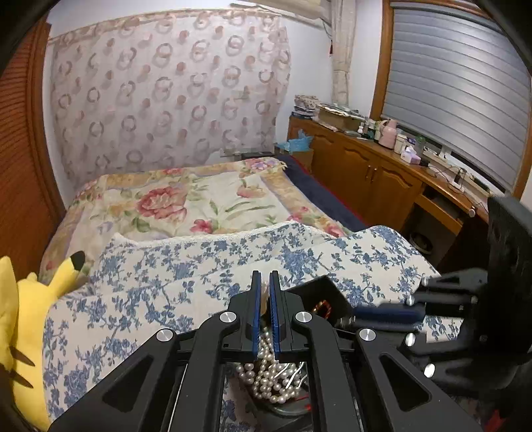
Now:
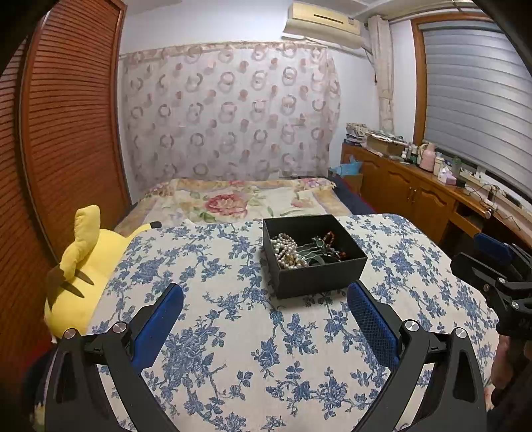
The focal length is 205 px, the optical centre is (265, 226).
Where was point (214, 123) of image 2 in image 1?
[148, 102]
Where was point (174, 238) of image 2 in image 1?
[89, 324]
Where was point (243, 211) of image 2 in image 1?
[182, 210]
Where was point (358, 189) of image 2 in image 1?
[309, 165]
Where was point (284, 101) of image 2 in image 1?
[227, 73]
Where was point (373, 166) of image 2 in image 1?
[326, 141]
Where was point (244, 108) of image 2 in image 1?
[181, 83]
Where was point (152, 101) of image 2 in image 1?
[81, 85]
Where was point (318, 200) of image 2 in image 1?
[268, 187]
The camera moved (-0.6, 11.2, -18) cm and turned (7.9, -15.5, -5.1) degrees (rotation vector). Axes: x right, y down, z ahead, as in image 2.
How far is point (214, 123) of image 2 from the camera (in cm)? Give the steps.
Match in image 1: (148, 102)
Lens distortion: too large to triangulate
Estimated depth ~ 182.3 cm
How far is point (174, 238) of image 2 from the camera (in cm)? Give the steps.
Match in image 1: (89, 324)
Lens distortion: too large to triangulate
Estimated depth ~ 38.9 cm
